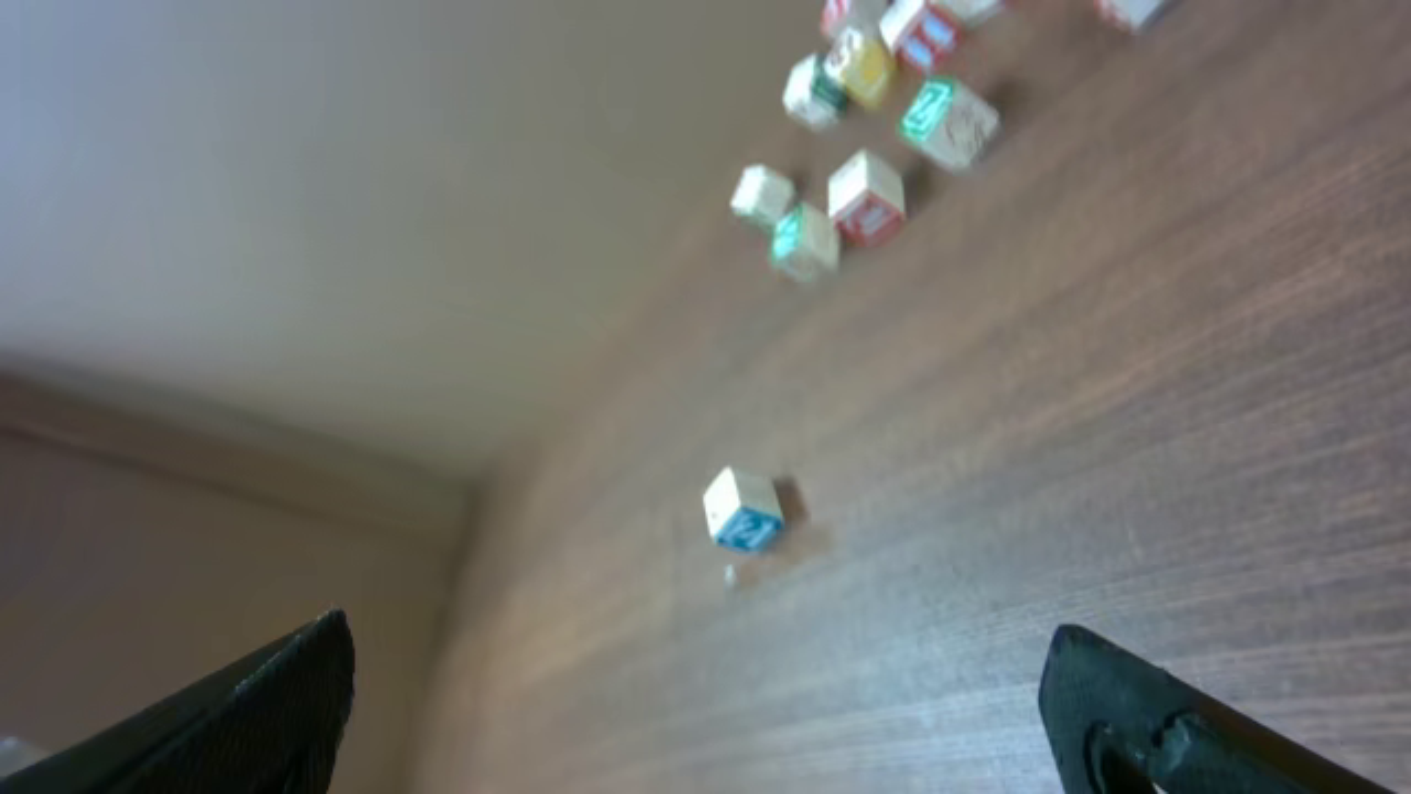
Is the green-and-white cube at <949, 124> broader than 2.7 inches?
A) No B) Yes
A
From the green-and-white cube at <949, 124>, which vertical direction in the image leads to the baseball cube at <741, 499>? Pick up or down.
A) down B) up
A
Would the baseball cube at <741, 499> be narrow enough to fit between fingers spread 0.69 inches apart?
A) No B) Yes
A
